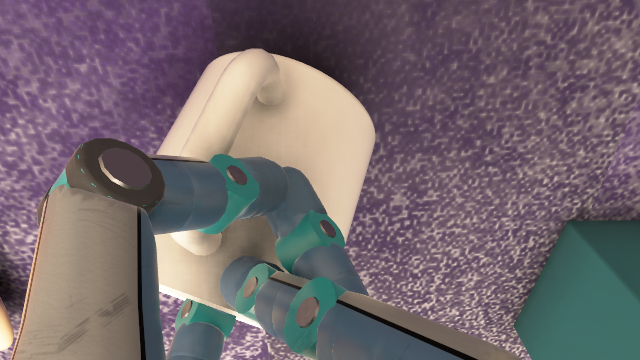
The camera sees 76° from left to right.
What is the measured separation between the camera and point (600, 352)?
26.3cm

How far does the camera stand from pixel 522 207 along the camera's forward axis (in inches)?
11.21

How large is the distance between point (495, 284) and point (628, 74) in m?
0.175

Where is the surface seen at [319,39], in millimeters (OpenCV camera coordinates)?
(0, -72, 210)

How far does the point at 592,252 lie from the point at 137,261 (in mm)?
297

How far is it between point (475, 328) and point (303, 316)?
330 millimetres

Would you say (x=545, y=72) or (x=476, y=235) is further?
(x=476, y=235)

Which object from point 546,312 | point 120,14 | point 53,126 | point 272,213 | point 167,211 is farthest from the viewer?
point 546,312

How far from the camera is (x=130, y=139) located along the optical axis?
0.769 ft

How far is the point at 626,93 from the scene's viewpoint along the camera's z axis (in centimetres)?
24.1

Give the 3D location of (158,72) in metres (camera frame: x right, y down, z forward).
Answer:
(-0.084, -0.056, 0.214)

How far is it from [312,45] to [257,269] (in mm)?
141

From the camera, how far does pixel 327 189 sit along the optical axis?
15.1 centimetres

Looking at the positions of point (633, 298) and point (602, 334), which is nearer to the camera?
point (633, 298)

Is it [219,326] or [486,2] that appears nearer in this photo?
[219,326]

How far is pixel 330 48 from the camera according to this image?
0.699 feet

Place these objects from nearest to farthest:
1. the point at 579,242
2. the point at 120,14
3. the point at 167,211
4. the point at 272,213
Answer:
the point at 167,211, the point at 272,213, the point at 120,14, the point at 579,242

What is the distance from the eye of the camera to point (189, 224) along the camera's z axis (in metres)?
0.082

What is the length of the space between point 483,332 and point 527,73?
0.780 ft

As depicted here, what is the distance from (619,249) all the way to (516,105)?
0.125m

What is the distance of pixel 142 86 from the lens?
21.8 centimetres

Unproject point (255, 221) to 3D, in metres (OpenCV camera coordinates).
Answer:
(-0.021, 0.013, 0.133)

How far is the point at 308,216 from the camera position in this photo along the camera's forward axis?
106 millimetres
